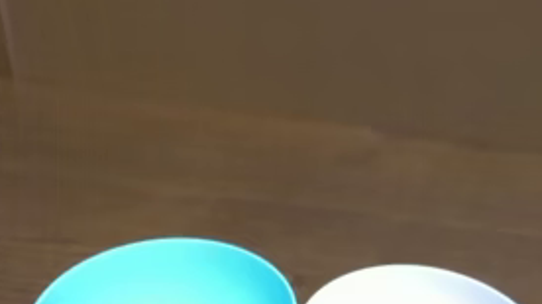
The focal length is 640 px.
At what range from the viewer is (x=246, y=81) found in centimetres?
63.3

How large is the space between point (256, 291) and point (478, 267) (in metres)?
0.16

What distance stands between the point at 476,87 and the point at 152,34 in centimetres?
30.8

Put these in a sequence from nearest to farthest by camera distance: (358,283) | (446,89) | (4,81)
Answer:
(358,283), (446,89), (4,81)

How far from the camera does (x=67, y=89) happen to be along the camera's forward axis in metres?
0.68

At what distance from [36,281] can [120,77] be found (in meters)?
0.31

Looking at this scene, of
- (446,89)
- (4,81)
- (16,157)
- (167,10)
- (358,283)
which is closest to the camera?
(358,283)

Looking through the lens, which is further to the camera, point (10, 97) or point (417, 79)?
point (10, 97)

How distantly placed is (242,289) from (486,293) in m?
0.13

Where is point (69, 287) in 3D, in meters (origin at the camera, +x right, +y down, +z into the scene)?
(-0.097, 0.067, 0.326)

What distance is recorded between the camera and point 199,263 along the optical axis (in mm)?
361

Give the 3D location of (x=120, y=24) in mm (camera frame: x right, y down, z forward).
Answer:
(-137, -118, 643)

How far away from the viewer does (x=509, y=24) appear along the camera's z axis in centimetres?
54.3

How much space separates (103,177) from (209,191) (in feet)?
0.27

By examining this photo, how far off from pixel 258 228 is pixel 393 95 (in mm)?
219

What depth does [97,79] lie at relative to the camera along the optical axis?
2.217ft

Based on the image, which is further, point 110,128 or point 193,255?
point 110,128

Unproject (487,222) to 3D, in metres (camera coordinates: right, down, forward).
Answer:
(0.165, 0.053, 0.464)

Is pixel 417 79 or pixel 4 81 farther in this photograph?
pixel 4 81

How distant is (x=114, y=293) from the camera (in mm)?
346

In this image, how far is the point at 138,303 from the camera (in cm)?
35.5

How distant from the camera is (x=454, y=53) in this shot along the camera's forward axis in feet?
1.86

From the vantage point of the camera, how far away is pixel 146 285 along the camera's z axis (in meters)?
0.36
